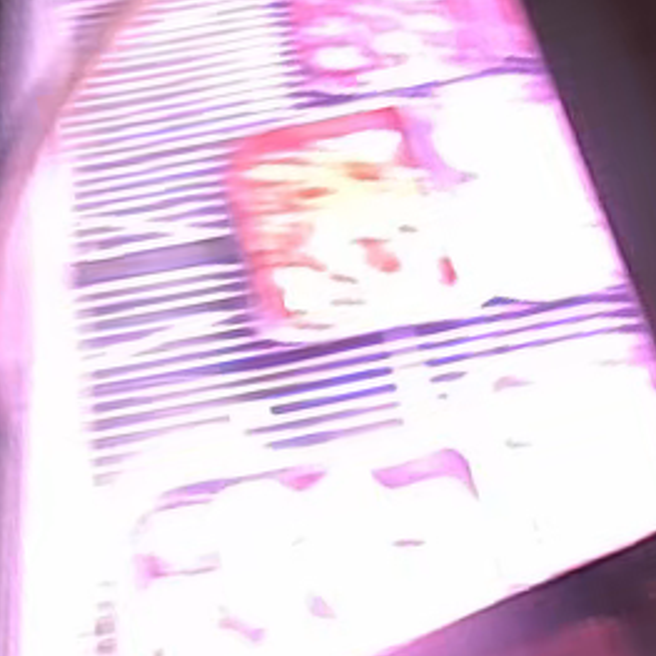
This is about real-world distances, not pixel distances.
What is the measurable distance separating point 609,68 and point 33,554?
71.6 cm

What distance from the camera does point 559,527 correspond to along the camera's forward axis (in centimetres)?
104.4

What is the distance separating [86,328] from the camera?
1.29 metres

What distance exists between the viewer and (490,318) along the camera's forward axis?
48.99 inches

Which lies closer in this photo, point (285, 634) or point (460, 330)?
point (285, 634)

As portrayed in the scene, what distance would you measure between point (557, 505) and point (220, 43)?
746mm

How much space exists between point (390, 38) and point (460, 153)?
0.748 ft

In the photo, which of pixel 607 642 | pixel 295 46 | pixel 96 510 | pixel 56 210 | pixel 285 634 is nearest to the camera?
pixel 607 642

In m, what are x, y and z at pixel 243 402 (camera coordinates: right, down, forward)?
(-0.075, 0.065, 1.242)

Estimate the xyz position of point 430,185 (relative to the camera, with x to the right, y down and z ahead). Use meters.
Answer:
(0.098, -0.137, 1.336)

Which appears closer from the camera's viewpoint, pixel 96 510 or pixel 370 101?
pixel 96 510

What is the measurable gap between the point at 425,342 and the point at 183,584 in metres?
0.31

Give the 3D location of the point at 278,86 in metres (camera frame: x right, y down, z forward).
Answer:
(-0.054, -0.262, 1.493)

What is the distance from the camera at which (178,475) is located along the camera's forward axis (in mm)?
1202

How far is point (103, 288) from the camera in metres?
1.32

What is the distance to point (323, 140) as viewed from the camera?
1.40 meters

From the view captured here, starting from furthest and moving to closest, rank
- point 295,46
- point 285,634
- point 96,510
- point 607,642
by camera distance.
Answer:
point 295,46
point 96,510
point 285,634
point 607,642

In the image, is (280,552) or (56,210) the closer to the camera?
(280,552)

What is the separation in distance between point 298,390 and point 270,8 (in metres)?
0.56

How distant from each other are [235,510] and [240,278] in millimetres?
279

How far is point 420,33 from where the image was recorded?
1.50m

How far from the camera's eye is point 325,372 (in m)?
1.25

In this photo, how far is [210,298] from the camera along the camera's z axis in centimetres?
131.3
